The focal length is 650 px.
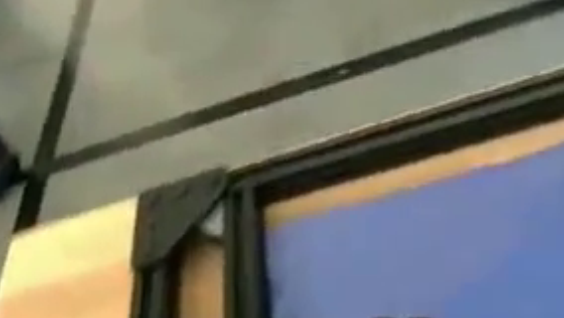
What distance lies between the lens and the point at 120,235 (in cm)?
39.7

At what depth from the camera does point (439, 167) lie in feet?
1.204

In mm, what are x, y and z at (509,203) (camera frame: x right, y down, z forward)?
(120, 23, 332)

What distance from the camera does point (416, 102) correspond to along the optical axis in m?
1.574

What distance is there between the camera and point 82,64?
218.5 centimetres

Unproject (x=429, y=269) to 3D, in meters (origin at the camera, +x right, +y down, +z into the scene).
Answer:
(0.076, 0.056, 0.320)

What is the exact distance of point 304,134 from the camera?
1619mm

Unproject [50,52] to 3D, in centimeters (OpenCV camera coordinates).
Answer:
(-78.6, -35.6, 230.2)

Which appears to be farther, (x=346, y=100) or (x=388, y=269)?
(x=346, y=100)

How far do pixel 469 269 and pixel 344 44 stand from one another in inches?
61.06

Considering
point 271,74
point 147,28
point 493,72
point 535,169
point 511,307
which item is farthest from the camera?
point 147,28

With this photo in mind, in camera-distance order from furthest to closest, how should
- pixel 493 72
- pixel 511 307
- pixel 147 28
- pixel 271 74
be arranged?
pixel 147 28
pixel 271 74
pixel 493 72
pixel 511 307

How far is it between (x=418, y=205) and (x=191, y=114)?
151.5 cm

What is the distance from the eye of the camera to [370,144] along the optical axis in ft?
1.261

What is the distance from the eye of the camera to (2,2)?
2.692m

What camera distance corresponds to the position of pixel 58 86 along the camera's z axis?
2.136m

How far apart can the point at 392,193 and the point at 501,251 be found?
7.3 centimetres

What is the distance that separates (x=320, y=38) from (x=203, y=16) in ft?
1.544

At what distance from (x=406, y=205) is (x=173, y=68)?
172.2cm

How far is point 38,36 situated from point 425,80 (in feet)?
4.848

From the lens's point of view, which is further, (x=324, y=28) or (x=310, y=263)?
(x=324, y=28)

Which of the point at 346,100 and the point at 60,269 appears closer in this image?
the point at 60,269

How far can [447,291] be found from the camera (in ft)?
1.009
